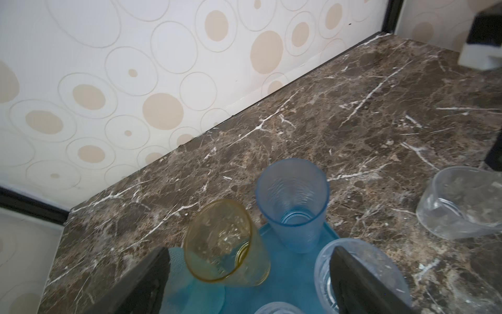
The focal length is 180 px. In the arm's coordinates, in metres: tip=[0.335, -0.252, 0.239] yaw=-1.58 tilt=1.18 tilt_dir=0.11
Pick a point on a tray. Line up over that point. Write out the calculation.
Tray: at (288, 286)
Going straight down, the gripper lands at: (289, 295)
Gap right in the picture: about -0.001 m
Gap up in the picture: about 0.011 m
Picture right, in the arm's axes = (cos(yaw), sin(yaw)) = (cos(-1.58), sin(-1.58)) = (-0.009, -1.000)
Picture up, in the arm's axes = (-sin(yaw), cos(yaw)) = (1.000, -0.009)
Move = gap right * picture right + gap up * picture up = -0.001 * (-0.009, -1.000) + 0.011 * (1.000, -0.009) = (0.011, 0.001) m
Target = tip + move = (0.335, -0.252) + (0.011, 0.001) = (0.346, -0.251) m
Distance to move = sqrt(0.011^2 + 0.001^2) = 0.011 m
Already lined up (within 0.02 m)? 0.011 < 0.02, so yes
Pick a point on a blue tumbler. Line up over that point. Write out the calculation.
Blue tumbler: at (281, 179)
Going straight down, the gripper lands at: (289, 295)
Gap right in the picture: about 0.017 m (as if seen from straight overhead; perspective puts the point's pixel left of the landing spot)
Gap up in the picture: about 0.111 m
Picture right, in the arm's axes = (cos(yaw), sin(yaw)) = (cos(-1.58), sin(-1.58)) = (-0.009, -1.000)
Picture up, in the arm's axes = (-sin(yaw), cos(yaw)) = (1.000, -0.009)
Move = gap right * picture right + gap up * picture up = 0.017 * (-0.009, -1.000) + 0.111 * (1.000, -0.009) = (0.111, -0.018) m
Target = tip + move = (0.335, -0.252) + (0.111, -0.018) = (0.446, -0.270) m
Distance to move = sqrt(0.111^2 + (-0.018)^2) = 0.112 m
Already lined up (within 0.02 m)? 0.112 >= 0.02, so no
